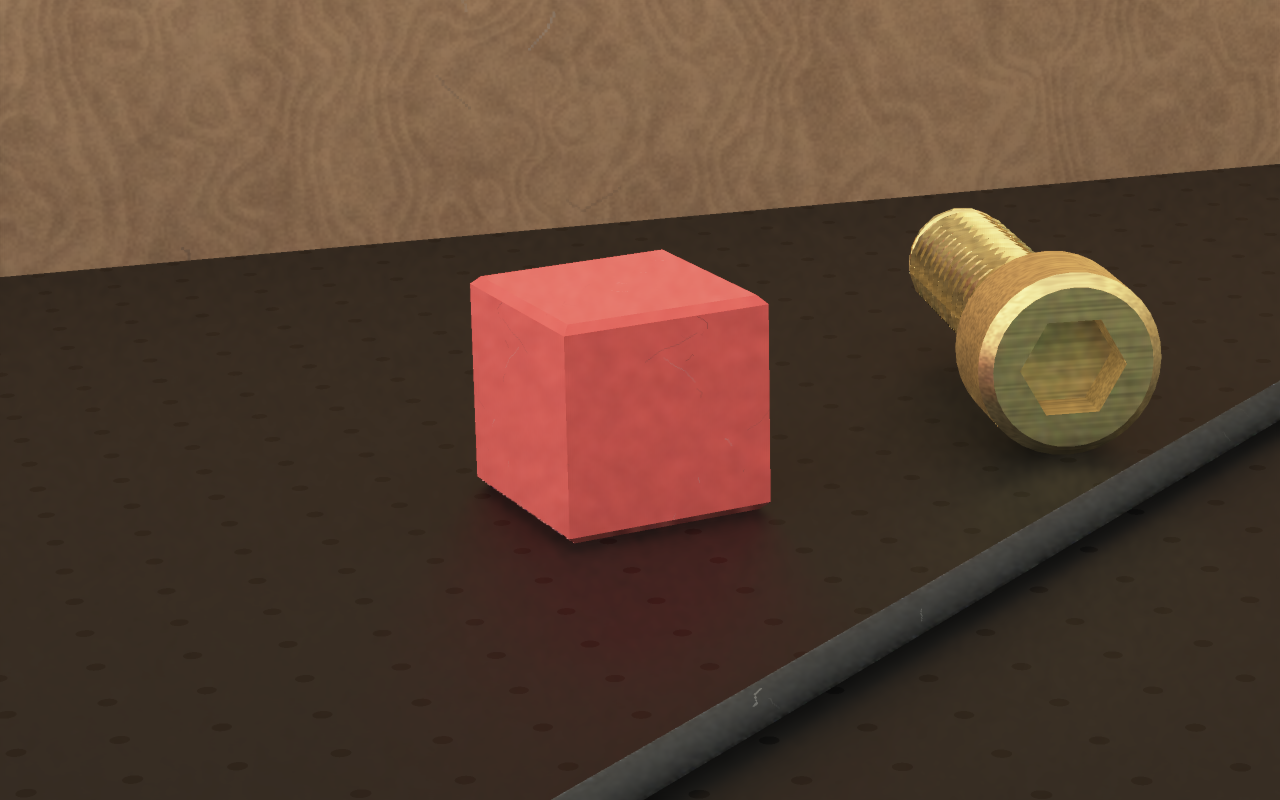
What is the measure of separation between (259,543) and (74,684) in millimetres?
60

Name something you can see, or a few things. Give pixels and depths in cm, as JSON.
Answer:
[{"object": "block", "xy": [621, 393], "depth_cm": 50.4}]

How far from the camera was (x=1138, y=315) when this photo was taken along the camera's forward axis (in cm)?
53.8

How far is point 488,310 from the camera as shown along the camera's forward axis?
52.2 centimetres

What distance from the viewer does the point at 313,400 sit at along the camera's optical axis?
0.583 meters

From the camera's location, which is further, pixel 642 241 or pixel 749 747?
pixel 642 241

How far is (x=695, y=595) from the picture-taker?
48.6 cm

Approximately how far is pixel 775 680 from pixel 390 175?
0.877ft

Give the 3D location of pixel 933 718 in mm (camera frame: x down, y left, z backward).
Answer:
(42, -39, -440)

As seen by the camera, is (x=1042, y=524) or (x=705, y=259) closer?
(x=1042, y=524)

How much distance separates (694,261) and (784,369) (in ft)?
0.256

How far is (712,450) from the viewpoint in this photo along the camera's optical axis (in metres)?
0.514

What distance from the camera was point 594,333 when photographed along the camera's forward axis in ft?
1.639

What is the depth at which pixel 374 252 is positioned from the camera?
68.0 centimetres

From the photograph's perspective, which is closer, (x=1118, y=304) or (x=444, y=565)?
(x=444, y=565)

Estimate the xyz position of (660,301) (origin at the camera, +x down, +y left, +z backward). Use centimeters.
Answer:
(-1.5, -0.3, -51.0)

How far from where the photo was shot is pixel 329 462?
55.0 cm
